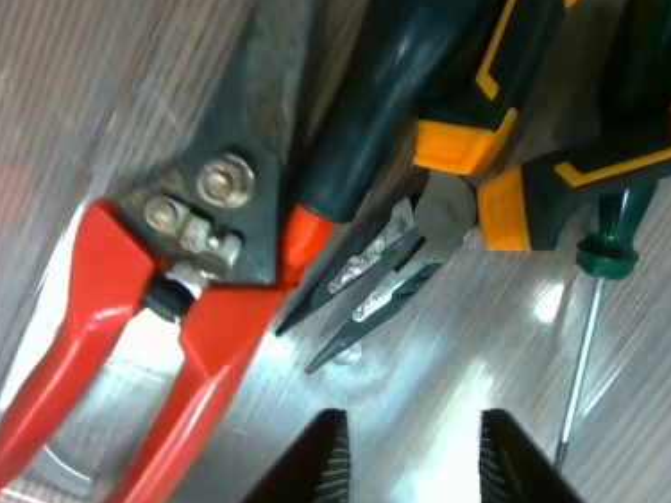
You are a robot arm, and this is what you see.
Is the target, the green screwdriver at (652,49), left or right of where the fingers are? Answer: right
How far ahead along the tool axis is the green screwdriver at (652,49) from the TCP? A rough figure will do. Answer: 7 cm
For pointing straight at the green screwdriver at (652,49), is the needed shift up or down in the camera frame? Answer: up
